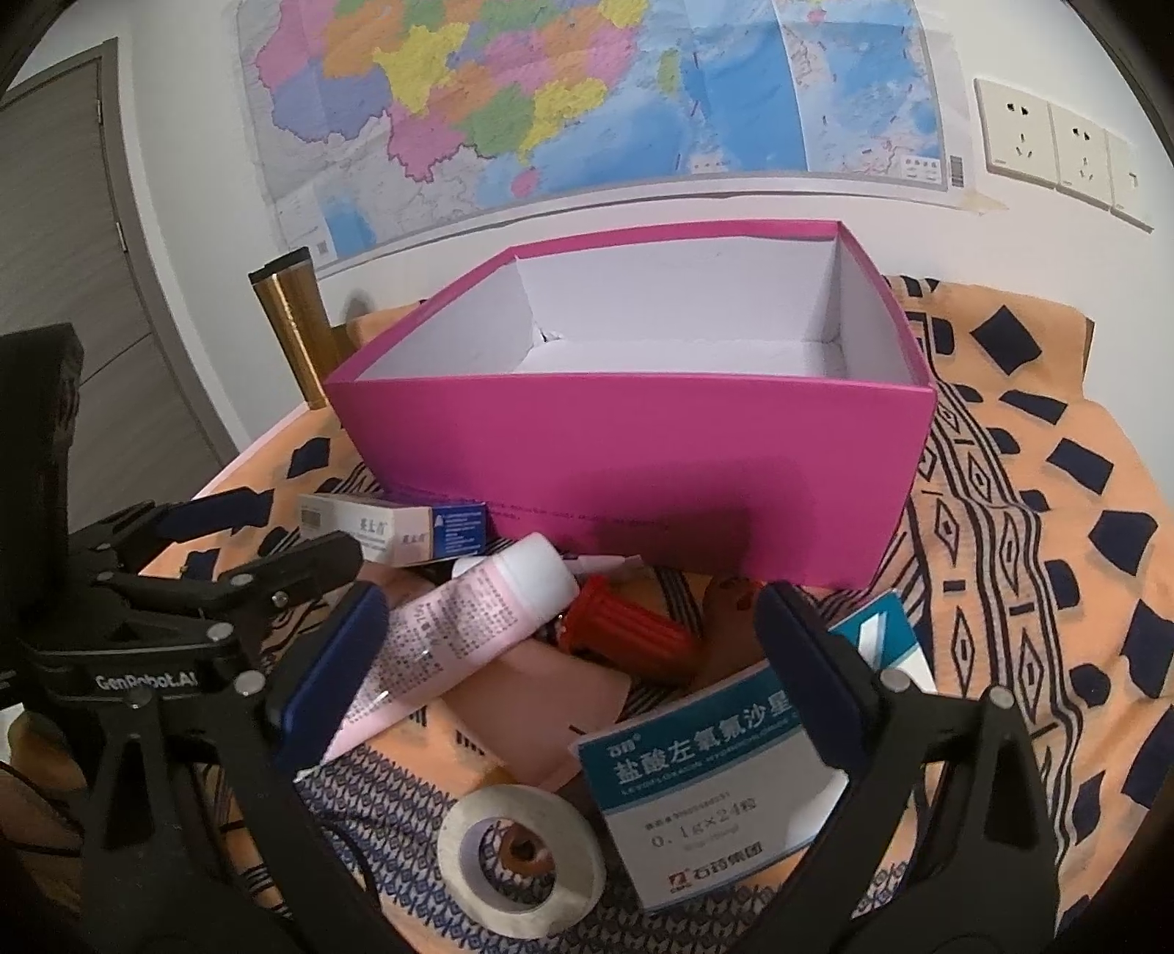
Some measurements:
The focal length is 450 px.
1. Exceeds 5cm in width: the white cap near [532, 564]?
no
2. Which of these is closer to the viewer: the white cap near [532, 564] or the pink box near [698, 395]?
the pink box
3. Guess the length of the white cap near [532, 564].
3cm
